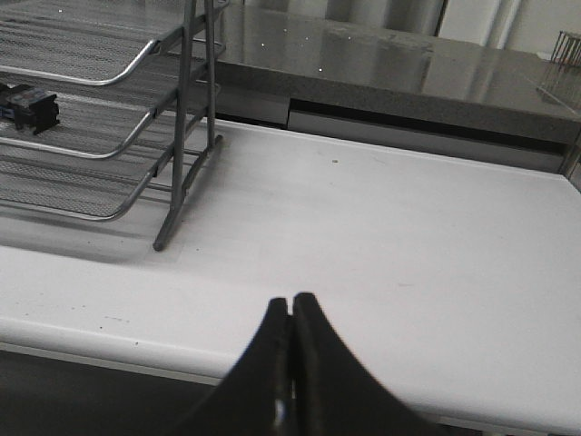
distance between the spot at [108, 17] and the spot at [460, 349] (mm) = 526
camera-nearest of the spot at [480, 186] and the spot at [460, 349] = spot at [460, 349]
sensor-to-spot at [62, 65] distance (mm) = 361
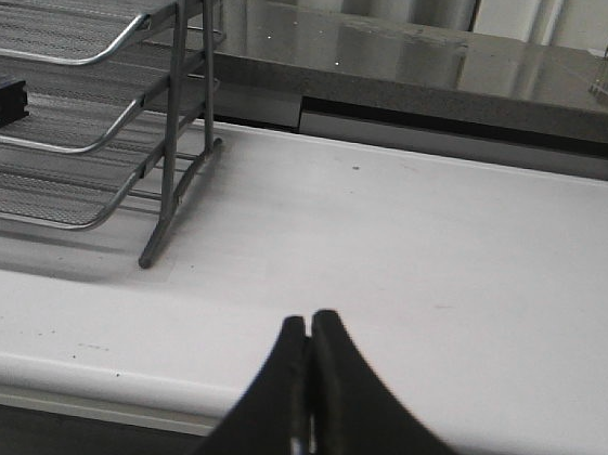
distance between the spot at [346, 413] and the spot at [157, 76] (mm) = 426
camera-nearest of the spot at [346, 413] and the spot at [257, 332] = spot at [346, 413]
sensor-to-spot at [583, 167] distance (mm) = 720
